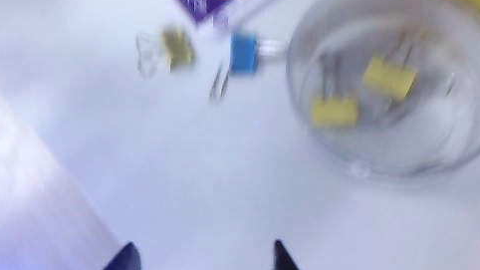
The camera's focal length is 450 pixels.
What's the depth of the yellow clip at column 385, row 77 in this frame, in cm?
25 cm.
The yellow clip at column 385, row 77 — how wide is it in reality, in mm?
18 mm.
